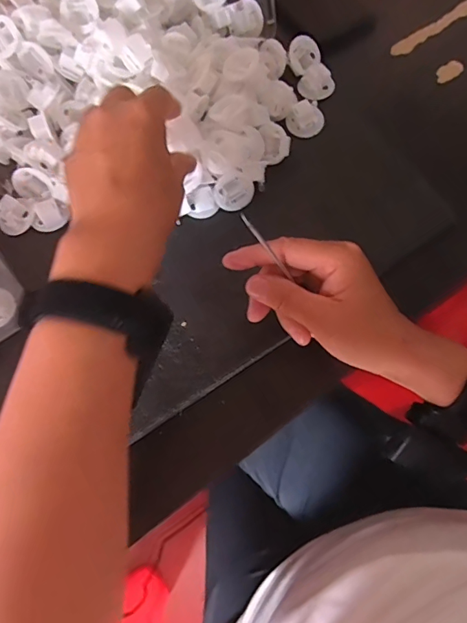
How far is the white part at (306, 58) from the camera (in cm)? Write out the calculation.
Endpoints: (288, 64), (316, 43)
Actual size ≈ 3.2 cm
Apparent size = √((316 - 288)² + (64 - 43)²) = 35 px
Focal length ≈ 470 px
Distance = focal length × actual size / apparent size = 470 × 3.2 / 35 = 43.0 cm
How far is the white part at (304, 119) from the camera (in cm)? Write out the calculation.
Endpoints: (285, 120), (324, 120)
Actual size ≈ 3.6 cm
Apparent size = 324 - 285 = 39 px
Distance = focal length × actual size / apparent size = 470 × 3.6 / 39 = 43.4 cm
